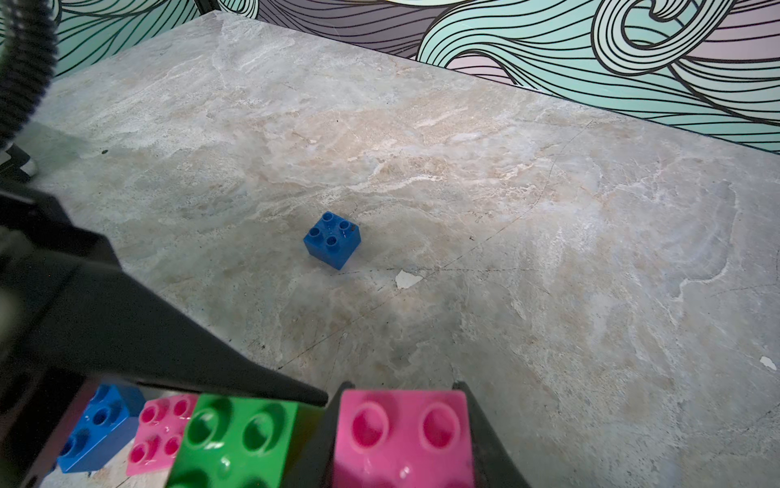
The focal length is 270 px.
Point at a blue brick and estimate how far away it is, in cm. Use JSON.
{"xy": [331, 241], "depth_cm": 21.2}
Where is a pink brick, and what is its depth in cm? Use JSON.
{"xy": [404, 432], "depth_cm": 6.5}
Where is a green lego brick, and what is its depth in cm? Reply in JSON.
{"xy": [245, 439], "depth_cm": 7.4}
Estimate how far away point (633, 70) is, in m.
0.337
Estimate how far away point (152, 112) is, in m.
0.334
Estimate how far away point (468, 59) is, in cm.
41.5
